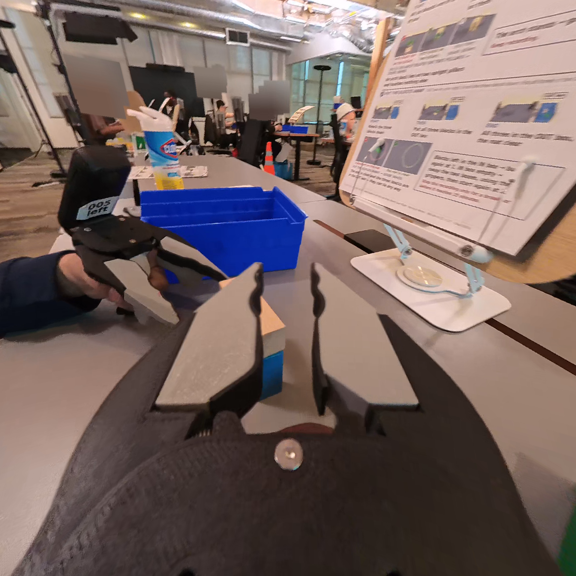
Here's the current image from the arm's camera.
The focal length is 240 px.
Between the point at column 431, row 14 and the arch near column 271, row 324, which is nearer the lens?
The arch near column 271, row 324.
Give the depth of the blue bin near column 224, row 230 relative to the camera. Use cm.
36.6 cm.
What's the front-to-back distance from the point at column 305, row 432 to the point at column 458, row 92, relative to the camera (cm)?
5.6 cm.
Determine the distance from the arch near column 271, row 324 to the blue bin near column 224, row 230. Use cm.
21.7 cm.
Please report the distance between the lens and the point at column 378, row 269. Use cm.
45.7 cm.
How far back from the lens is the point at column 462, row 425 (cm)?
5.9 cm.
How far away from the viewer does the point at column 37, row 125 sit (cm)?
473.7 cm.
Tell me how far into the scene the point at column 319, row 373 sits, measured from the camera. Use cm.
7.4 cm.
